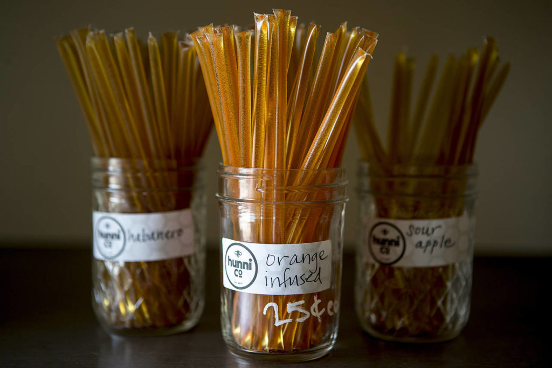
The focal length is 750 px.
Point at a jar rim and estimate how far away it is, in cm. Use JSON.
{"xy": [136, 164], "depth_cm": 45.2}
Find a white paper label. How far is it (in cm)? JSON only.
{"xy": [276, 267], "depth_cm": 40.0}
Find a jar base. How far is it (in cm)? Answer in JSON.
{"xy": [281, 355], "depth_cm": 40.8}
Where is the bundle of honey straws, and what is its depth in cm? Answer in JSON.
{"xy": [282, 164], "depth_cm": 40.4}
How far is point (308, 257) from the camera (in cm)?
40.5
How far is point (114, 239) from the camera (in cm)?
45.2
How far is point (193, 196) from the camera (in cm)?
47.6
